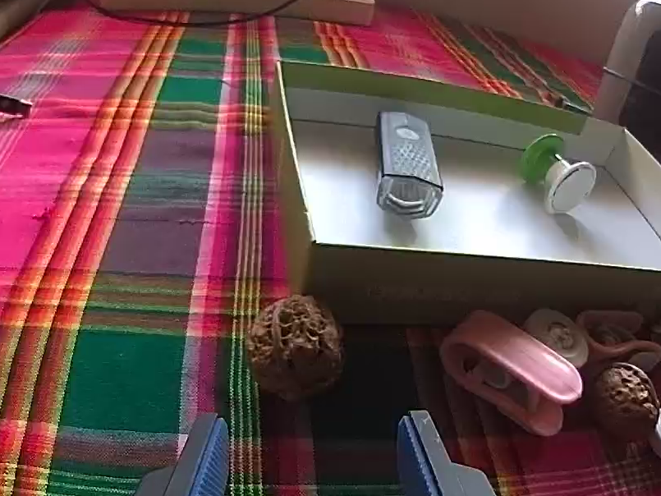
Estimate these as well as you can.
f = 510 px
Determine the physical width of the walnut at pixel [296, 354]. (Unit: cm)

Approximately 2.7 cm.

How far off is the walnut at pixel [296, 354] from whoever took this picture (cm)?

Maybe 13.4 cm.

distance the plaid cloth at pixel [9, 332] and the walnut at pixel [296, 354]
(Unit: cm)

Approximately 9.7 cm.

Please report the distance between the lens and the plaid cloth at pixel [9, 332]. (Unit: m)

It's roughly 0.147 m from the lens.

